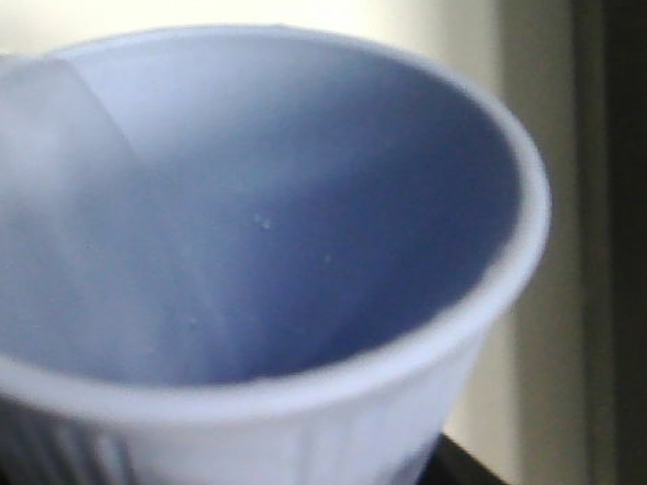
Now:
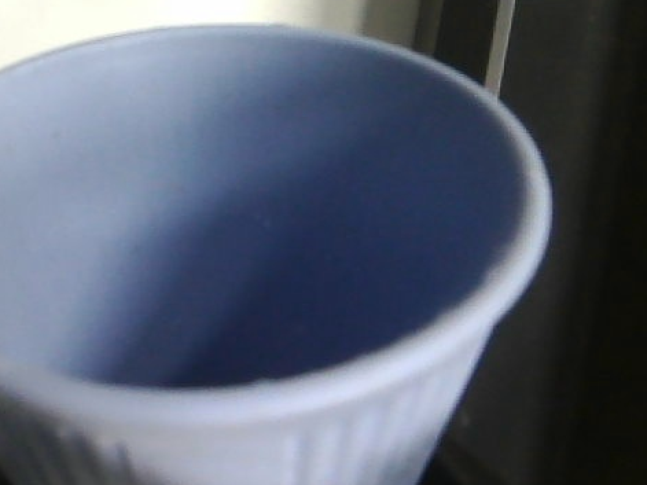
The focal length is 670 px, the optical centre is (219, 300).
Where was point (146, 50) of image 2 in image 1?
moved
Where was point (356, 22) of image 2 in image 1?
out of view
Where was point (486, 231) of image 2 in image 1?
on the gripper
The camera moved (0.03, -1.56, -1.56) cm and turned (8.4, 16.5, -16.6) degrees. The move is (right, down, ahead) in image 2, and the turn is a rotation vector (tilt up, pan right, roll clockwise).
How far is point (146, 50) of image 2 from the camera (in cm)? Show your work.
In image 1: it moved, so can't triangulate
Estimated depth ≈ 11.5 cm
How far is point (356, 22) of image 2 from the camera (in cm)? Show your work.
In image 1: out of view, so can't triangulate
Estimated depth ≈ 36.7 cm
